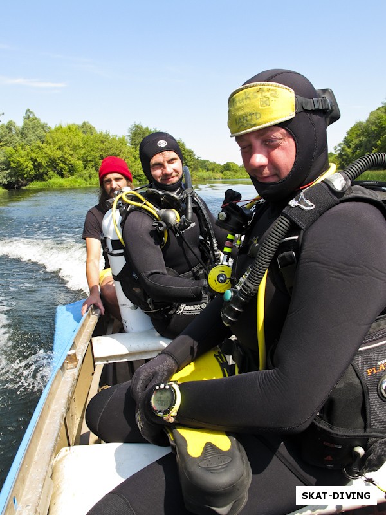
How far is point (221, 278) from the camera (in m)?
1.77
